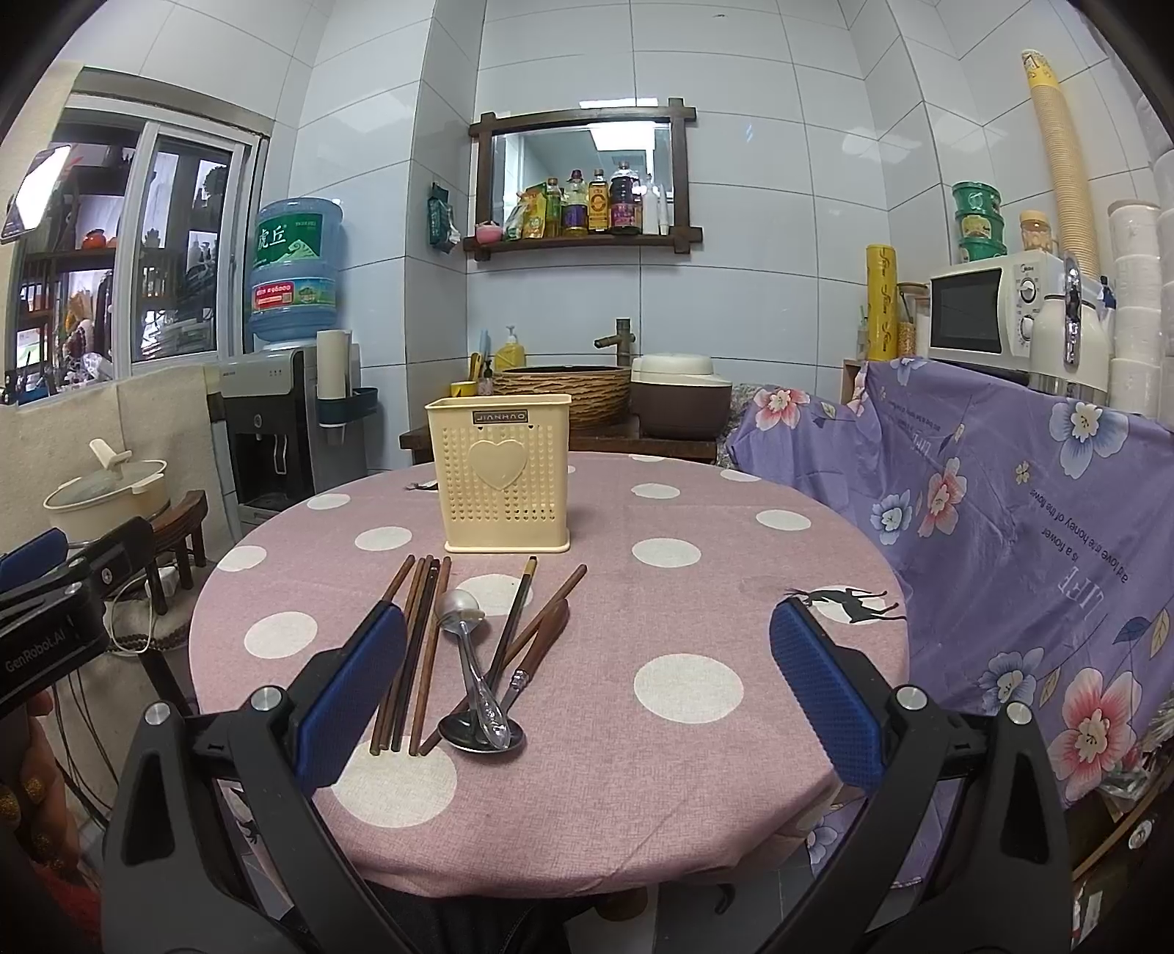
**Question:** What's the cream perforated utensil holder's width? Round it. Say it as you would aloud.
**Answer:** Thirteen centimetres.

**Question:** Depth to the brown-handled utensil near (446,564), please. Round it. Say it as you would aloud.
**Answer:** Forty-two centimetres.

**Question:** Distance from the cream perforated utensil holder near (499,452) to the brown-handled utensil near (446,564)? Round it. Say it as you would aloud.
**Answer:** Twelve centimetres.

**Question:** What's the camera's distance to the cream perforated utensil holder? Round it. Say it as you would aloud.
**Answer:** Forty-three centimetres.

